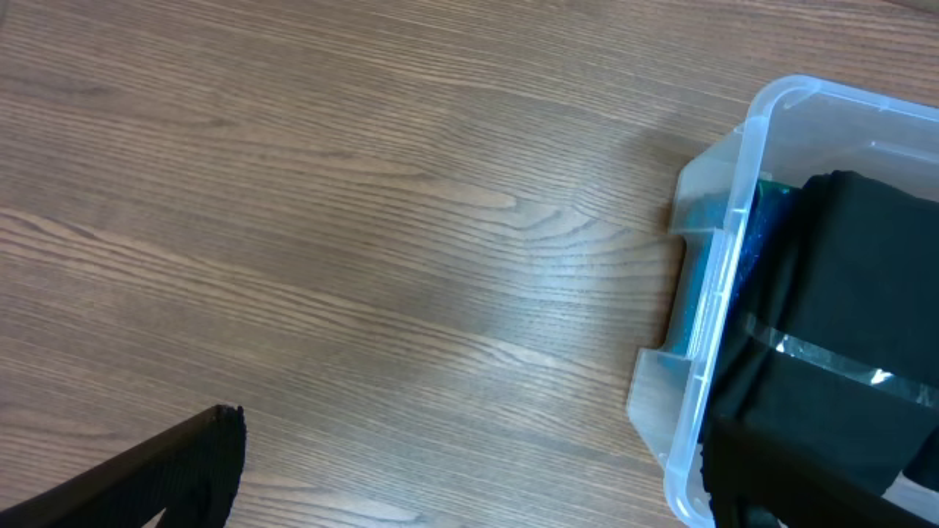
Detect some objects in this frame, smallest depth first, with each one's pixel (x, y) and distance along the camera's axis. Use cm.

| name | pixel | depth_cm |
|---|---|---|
| clear plastic bin | [795, 129] | 32.1 |
| black folded cloth | [851, 272] | 32.2 |

